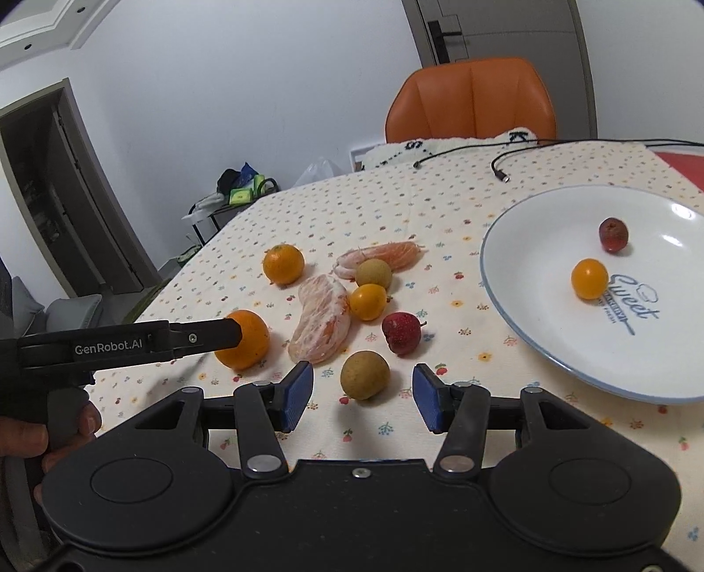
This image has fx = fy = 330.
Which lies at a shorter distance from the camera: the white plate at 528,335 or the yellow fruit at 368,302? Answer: The white plate
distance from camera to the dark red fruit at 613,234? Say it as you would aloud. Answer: Seven inches
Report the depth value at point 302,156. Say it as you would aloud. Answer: Seventy inches
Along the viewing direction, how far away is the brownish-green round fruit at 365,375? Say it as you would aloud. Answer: Seven inches
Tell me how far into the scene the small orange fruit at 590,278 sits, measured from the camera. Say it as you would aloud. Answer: Six inches
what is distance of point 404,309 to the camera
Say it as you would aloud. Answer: Nine inches
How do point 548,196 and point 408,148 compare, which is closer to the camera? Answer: Point 548,196
